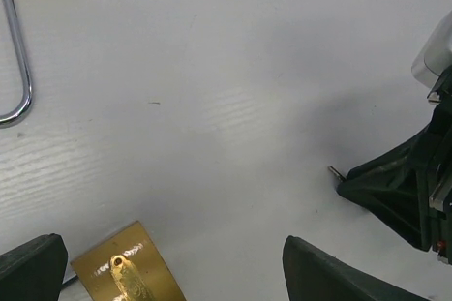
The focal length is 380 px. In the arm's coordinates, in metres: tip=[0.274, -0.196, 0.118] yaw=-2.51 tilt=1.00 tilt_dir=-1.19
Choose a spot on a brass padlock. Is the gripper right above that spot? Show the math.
Brass padlock: pixel (125, 274)
Spot straight below the gripper: (124, 233)
Error right in the picture ≈ 0.000 m
Error up in the picture ≈ -0.025 m
Picture right, in the arm's axes = (cos(yaw), sin(yaw)) = (cos(-2.51), sin(-2.51)) = (-0.807, -0.590)
Picture up, in the arm's axes = (-sin(yaw), cos(yaw)) = (0.590, -0.807)
Move = error right × picture right + error up × picture up = 0.000 × (-0.807, -0.590) + (-0.025) × (0.590, -0.807) = (-0.015, 0.020) m
Goal = tip + move = (0.274, -0.196) + (-0.015, 0.020) = (0.259, -0.176) m
Length of the move = √((-0.015)² + 0.020²) = 0.025 m
Lined up (within 0.02 m)? 0.025 ≥ 0.02, so no
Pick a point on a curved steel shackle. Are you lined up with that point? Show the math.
Curved steel shackle: pixel (9, 119)
Spot straight below the gripper: (124, 233)
Error right in the picture ≈ -0.070 m
Error up in the picture ≈ 0.069 m
Picture right, in the arm's axes = (cos(yaw), sin(yaw)) = (cos(-2.51), sin(-2.51)) = (-0.807, -0.590)
Picture up, in the arm's axes = (-sin(yaw), cos(yaw)) = (0.590, -0.807)
Move = error right × picture right + error up × picture up = -0.070 × (-0.807, -0.590) + 0.069 × (0.590, -0.807) = (0.097, -0.014) m
Goal = tip + move = (0.274, -0.196) + (0.097, -0.014) = (0.371, -0.210) m
Length of the move = √(0.097² + (-0.014)²) = 0.098 m
Lined up (within 0.02 m)? 0.098 ≥ 0.02, so no
